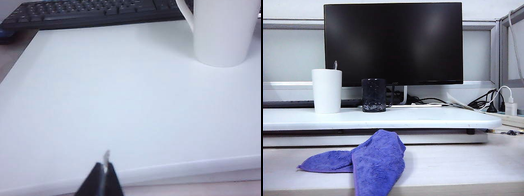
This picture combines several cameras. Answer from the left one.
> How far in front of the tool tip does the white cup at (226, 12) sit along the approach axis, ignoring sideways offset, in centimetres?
about 23 cm
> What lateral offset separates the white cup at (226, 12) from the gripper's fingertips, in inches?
right by 5 in
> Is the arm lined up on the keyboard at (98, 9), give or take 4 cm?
no
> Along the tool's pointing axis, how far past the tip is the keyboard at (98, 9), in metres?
about 0.43 m
